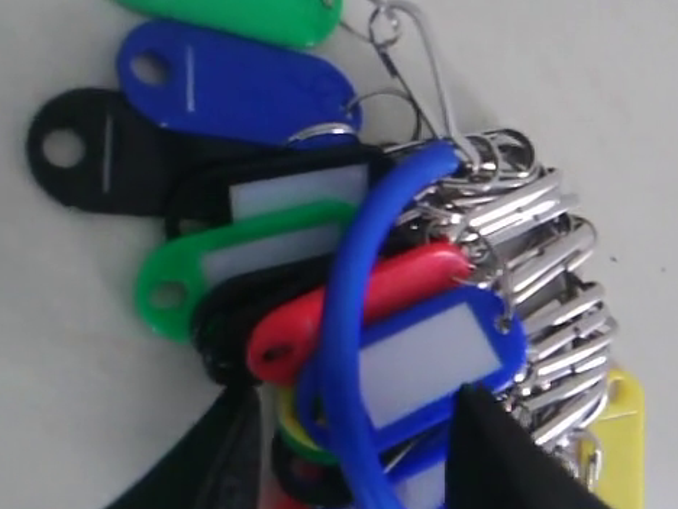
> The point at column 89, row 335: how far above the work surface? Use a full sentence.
Relative to the work surface, the height of the point at column 89, row 335 is 0.0 inches.
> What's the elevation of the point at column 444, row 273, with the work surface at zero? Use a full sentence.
Relative to the work surface, the height of the point at column 444, row 273 is 0.8 inches.
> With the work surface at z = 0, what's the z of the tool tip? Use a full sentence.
The fingertips are 1.3 inches off the work surface.
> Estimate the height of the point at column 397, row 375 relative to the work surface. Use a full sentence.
Relative to the work surface, the height of the point at column 397, row 375 is 0.9 inches.
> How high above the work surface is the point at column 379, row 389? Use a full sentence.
The point at column 379, row 389 is 0.9 inches above the work surface.
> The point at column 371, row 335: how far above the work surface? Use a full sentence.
The point at column 371, row 335 is 0.7 inches above the work surface.
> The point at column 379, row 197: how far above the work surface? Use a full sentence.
Relative to the work surface, the height of the point at column 379, row 197 is 0.8 inches.
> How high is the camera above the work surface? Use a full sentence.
The lens's height over the work surface is 5.3 inches.
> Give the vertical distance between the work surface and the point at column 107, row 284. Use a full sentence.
The point at column 107, row 284 is 0.0 inches above the work surface.
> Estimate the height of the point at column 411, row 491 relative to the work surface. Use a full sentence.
The point at column 411, row 491 is 0.9 inches above the work surface.
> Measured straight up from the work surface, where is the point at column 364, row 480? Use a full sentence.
The point at column 364, row 480 is 1.2 inches above the work surface.
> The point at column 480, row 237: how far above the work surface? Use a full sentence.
The point at column 480, row 237 is 0.7 inches above the work surface.
